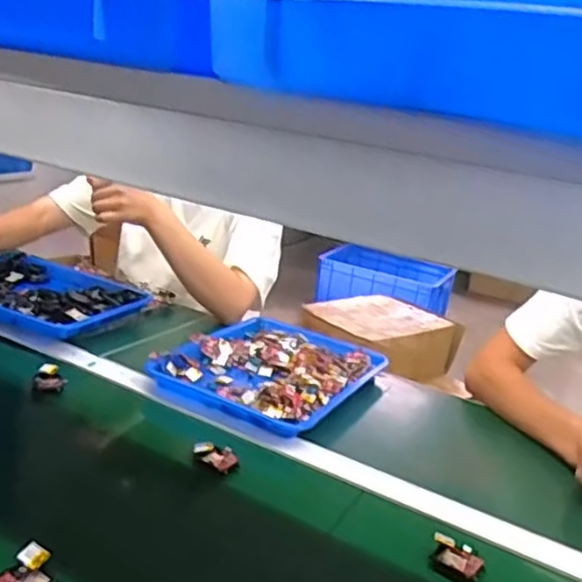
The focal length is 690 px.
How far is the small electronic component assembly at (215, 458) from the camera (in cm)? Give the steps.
Opposite edges: (195, 443), (237, 468)
True size ≈ 5.5 cm
Size in the image = sqrt((237 - 195)^2 + (468 - 443)^2) = 49 px
Distance = focal length * true size / size in the image = 690 * 5.5 / 49 = 77.4 cm
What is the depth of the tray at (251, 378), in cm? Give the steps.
Opposite edges: (144, 370), (388, 361)
True size ≈ 36.1 cm
Size in the image = sqrt((388 - 144)^2 + (370 - 361)^2) = 244 px
Distance = focal length * true size / size in the image = 690 * 36.1 / 244 = 102.1 cm
